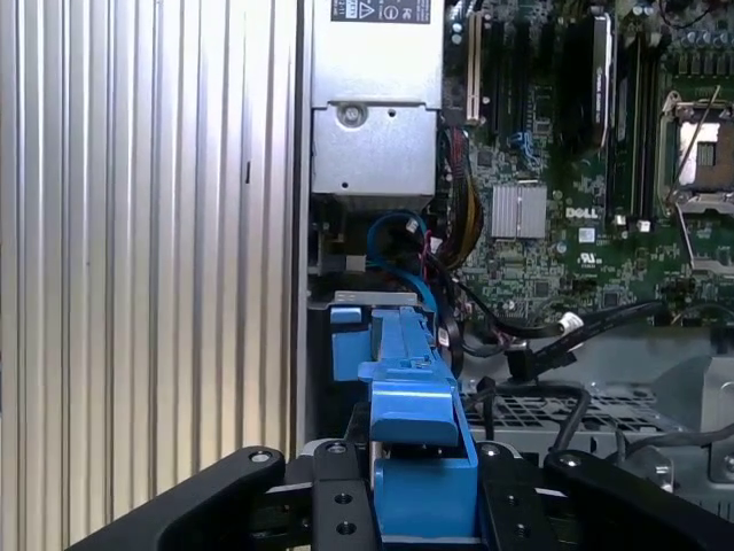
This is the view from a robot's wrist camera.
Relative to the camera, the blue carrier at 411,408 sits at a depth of 10.7 centimetres.
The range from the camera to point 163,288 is 39.8 centimetres.
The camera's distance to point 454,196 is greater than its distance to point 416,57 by 7.8 centimetres.
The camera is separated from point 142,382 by 40.1 centimetres.
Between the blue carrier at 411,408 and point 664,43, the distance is 39.1 centimetres.
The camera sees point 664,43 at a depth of 34.9 centimetres.
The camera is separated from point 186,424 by 40.3 centimetres.
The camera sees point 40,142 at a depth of 39.4 centimetres.
